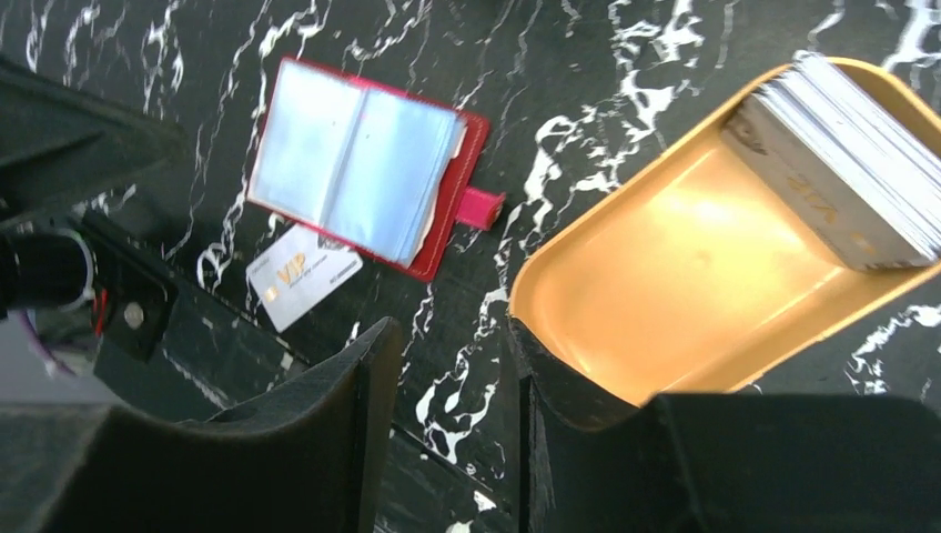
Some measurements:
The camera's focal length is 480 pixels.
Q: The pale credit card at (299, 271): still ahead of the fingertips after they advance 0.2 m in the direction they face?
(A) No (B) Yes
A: A
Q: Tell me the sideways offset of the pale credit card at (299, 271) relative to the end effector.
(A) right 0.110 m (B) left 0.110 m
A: B
